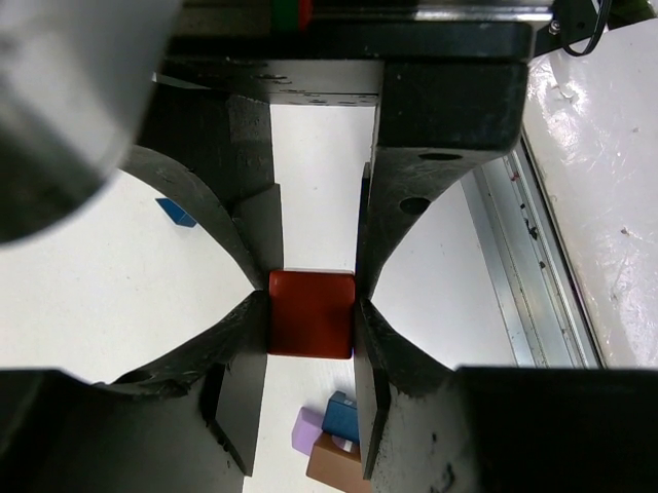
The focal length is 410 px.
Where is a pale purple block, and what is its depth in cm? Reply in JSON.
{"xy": [306, 430], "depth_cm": 37.2}
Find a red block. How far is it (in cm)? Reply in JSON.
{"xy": [312, 323], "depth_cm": 14.1}
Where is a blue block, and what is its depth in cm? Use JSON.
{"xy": [341, 421], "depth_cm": 36.1}
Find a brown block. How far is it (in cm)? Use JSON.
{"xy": [334, 466], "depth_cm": 33.4}
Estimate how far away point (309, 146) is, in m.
0.414
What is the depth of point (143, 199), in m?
0.463
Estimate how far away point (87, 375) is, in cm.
46.9
